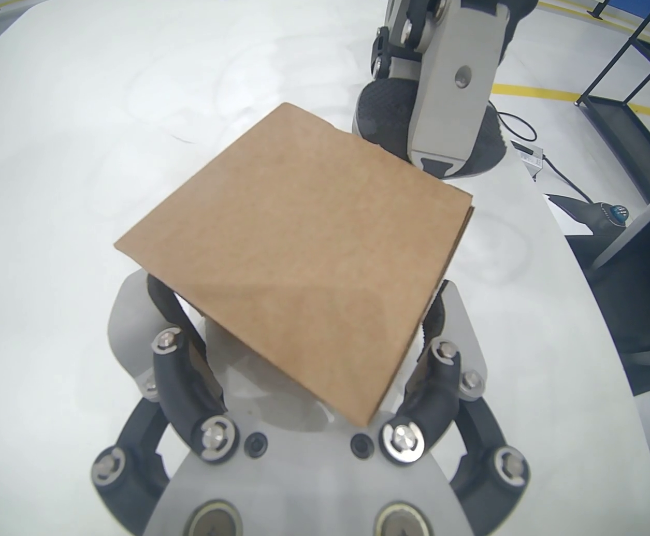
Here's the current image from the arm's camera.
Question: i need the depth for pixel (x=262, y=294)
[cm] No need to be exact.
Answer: 6

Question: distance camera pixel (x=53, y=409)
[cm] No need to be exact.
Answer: 10

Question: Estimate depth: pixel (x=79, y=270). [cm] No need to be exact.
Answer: 13

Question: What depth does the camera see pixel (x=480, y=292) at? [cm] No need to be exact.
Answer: 16

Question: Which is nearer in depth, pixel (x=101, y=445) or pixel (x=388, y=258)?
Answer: pixel (x=388, y=258)

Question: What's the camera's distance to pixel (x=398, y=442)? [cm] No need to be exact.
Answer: 6

